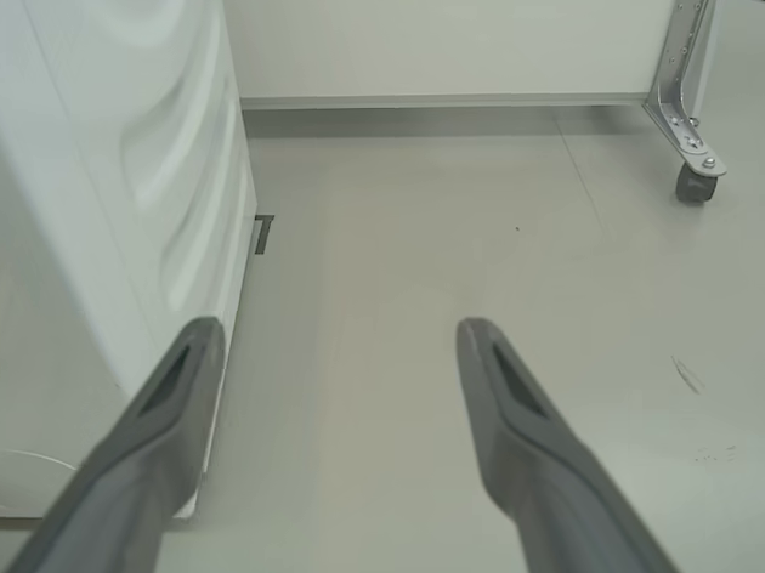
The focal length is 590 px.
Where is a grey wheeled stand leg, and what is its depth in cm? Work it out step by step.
Pixel: (702, 170)
Edge pixels: (674, 7), (690, 201)
Span in pixels = √((690 − 674)² + (201 − 7)²) = 195 px
Actual span ≈ 27.5 cm
Depth = focal length × actual span / span in pixels = 590 × 27.5 / 195 = 83.2 cm
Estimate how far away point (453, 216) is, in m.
0.835
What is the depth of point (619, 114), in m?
0.999
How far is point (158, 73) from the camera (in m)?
0.450
